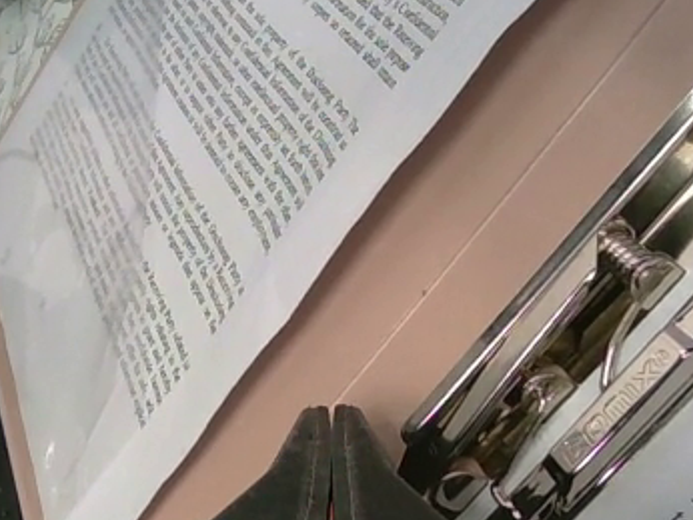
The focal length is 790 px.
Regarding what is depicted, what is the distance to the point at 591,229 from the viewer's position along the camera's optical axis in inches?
5.32

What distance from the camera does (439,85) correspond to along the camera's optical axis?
0.170m

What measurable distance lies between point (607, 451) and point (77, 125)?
0.234 metres

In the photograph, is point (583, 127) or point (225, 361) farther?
point (225, 361)

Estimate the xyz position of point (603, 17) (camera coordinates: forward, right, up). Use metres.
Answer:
(0.147, 0.047, 0.044)

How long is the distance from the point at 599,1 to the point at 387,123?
51mm

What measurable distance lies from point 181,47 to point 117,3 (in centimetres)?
6.1

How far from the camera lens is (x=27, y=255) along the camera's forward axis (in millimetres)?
290

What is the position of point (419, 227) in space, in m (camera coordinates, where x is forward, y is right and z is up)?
(0.163, 0.015, 0.007)

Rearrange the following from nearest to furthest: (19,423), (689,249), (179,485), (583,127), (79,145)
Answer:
(689,249)
(583,127)
(179,485)
(19,423)
(79,145)

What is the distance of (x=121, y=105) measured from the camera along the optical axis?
27.2cm

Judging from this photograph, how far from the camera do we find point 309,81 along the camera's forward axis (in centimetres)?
20.2

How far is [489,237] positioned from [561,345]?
2.7 cm

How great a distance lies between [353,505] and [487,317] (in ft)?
0.196

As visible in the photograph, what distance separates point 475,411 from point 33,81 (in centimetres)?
26.8

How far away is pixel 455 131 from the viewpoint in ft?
0.536

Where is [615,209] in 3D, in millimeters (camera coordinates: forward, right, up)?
(133, 45, 8)

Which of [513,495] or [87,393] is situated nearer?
[513,495]

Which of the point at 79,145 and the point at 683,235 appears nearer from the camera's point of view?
the point at 683,235

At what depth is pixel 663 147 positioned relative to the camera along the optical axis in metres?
0.131

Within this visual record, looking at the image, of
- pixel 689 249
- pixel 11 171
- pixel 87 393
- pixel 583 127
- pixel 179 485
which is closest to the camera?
pixel 689 249

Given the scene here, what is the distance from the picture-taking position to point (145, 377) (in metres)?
0.215

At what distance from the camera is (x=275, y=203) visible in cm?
19.8
